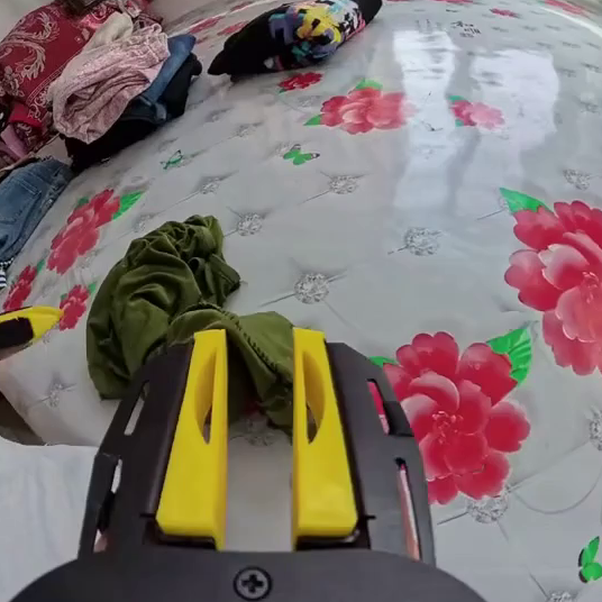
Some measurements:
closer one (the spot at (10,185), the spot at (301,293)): spot at (301,293)
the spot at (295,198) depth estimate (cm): 44
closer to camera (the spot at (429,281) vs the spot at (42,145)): spot at (429,281)
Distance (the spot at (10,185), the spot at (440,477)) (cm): 127
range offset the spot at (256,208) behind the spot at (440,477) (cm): 21
